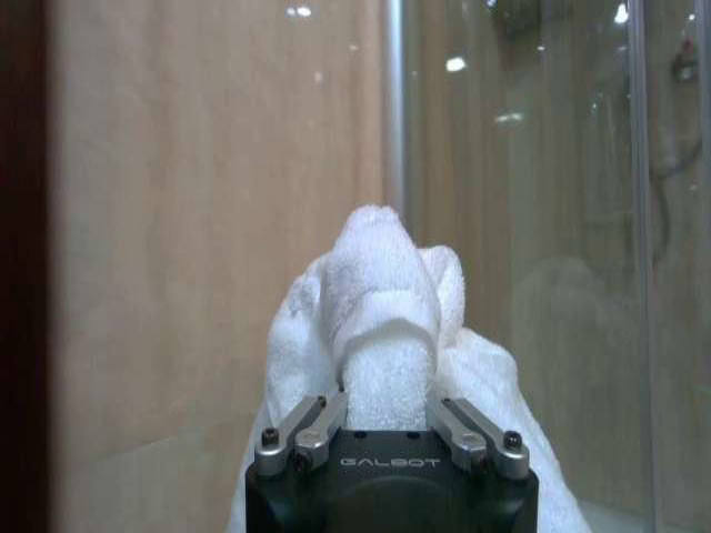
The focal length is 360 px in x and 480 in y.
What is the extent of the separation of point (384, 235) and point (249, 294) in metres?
0.281

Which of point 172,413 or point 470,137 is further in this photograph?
point 470,137

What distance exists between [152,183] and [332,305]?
260mm

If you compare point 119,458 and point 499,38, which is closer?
point 119,458

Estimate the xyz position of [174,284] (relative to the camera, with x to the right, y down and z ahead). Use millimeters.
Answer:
(-197, 13, 385)

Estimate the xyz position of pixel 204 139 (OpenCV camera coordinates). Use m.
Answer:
(-0.177, -0.111, 0.413)

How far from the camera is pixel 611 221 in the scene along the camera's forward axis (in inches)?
24.63

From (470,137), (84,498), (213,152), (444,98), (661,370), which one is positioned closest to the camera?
(84,498)

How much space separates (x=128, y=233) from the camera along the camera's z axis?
1.150ft

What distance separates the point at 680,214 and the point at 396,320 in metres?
0.517

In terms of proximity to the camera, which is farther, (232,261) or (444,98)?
(444,98)

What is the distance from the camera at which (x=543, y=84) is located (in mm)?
710

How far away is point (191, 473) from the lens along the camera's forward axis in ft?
1.291

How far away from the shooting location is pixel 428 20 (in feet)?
2.225

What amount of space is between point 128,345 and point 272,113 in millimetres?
277

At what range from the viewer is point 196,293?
0.402 m

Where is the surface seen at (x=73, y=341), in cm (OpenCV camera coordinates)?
(-25.1, 4.8, 31.6)

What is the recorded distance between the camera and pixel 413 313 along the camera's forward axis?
0.641 feet

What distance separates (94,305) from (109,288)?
1.6cm

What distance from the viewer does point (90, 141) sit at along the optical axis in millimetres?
329

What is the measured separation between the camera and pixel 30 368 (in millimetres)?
277

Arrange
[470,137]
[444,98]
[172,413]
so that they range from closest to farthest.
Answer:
[172,413], [444,98], [470,137]

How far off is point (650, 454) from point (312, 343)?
62.6 cm
